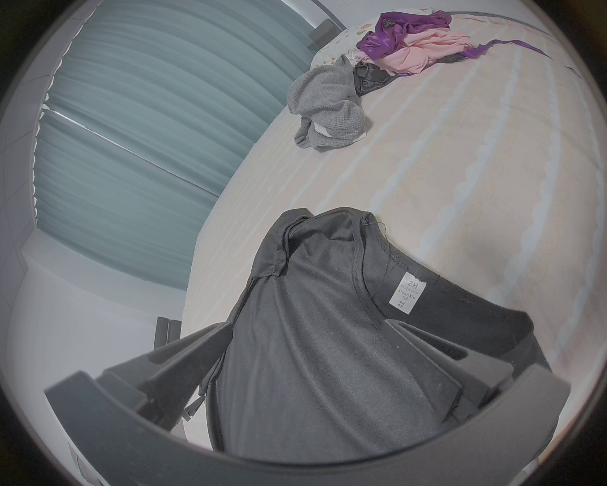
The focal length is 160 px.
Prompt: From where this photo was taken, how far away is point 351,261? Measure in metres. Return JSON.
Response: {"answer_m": 0.174}

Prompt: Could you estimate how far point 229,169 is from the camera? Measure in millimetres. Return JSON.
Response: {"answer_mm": 1294}

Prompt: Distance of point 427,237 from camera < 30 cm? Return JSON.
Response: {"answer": true}

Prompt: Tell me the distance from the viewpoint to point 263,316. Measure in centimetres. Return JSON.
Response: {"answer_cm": 24.8}

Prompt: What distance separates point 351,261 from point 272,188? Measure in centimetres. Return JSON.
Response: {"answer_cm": 31.5}

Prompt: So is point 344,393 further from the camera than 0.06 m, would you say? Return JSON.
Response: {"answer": true}

